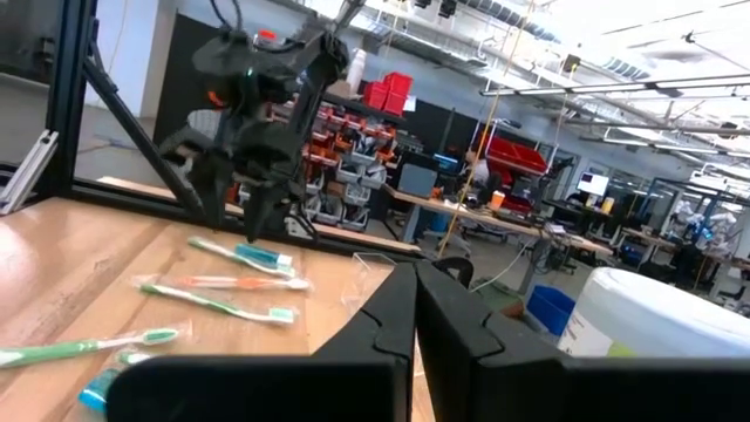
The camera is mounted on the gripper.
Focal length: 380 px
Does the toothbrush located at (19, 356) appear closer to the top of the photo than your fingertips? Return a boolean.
false
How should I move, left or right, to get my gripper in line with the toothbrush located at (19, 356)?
left
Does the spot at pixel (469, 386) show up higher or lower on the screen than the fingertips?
lower
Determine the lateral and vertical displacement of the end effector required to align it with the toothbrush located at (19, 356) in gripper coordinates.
0.296 m to the left and 0.157 m down
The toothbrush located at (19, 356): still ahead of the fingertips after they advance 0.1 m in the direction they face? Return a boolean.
true
